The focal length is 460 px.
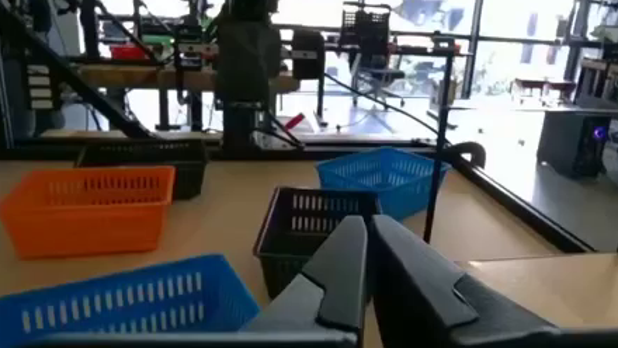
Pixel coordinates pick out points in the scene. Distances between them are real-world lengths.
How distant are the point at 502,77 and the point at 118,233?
13.106ft

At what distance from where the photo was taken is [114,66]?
4.695ft

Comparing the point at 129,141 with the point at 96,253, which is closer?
the point at 96,253

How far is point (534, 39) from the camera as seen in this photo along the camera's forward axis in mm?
3791

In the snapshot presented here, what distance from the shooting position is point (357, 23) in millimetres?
3326

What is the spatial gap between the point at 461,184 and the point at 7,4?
2.279 ft

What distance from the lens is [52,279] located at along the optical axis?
42.7 centimetres

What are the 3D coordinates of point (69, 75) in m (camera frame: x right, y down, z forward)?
(-0.331, -0.138, 0.648)

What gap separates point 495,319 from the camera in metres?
0.061

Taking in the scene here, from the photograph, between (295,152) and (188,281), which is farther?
(295,152)

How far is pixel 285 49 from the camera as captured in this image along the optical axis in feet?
1.934

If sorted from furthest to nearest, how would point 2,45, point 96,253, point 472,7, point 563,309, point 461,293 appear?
point 472,7, point 2,45, point 96,253, point 563,309, point 461,293

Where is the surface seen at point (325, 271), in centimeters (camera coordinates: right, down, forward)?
(0.3, 1.6, 7.6)

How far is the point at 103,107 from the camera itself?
0.672 metres

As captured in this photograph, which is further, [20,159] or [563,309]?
[20,159]

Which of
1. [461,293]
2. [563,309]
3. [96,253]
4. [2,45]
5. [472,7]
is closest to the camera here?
[461,293]

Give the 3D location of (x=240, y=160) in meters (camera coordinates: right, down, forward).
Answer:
(-0.109, -0.022, 0.748)

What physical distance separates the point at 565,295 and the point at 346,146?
485mm

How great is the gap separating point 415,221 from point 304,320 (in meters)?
0.535

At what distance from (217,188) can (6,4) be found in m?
0.375

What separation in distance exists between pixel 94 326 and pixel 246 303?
119mm

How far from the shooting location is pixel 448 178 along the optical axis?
731 millimetres

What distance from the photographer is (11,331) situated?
0.316m
